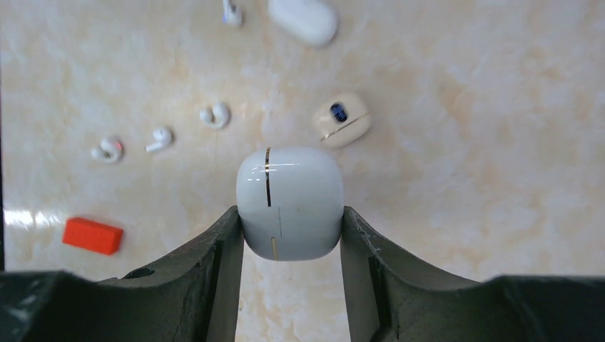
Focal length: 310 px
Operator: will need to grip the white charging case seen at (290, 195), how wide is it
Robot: Approx. 4.3 centimeters
